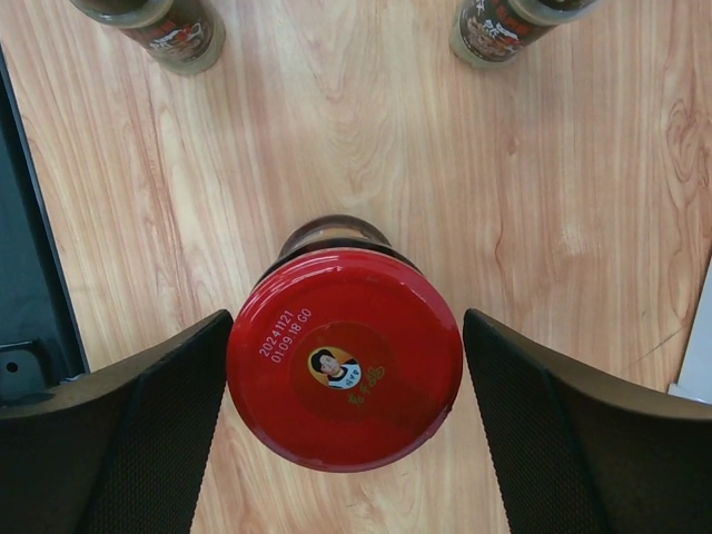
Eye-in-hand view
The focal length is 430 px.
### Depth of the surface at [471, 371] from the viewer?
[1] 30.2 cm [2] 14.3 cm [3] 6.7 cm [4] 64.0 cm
[2]

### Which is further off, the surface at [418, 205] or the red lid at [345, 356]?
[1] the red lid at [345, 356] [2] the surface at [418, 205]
[2]

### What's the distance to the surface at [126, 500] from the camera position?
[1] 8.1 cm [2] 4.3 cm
[1]

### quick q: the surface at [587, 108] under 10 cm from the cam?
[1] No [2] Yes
[1]

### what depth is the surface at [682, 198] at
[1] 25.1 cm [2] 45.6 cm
[1]

